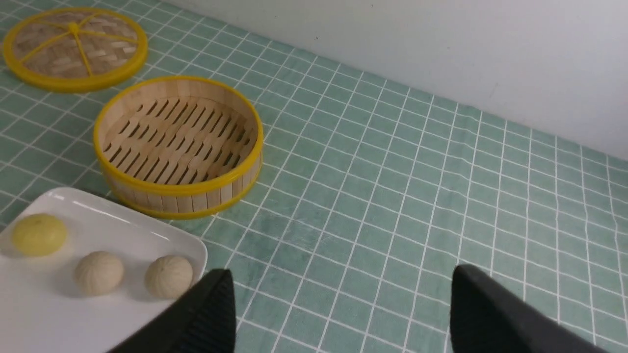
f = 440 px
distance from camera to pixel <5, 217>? 22.2 inches
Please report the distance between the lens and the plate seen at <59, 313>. 19.5 inches
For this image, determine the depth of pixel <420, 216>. 26.2 inches
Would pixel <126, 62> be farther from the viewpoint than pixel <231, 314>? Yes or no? Yes
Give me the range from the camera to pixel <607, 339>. 22.8 inches
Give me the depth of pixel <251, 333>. 20.3 inches
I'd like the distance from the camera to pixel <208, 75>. 31.4 inches
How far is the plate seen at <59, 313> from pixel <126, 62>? 17.1 inches
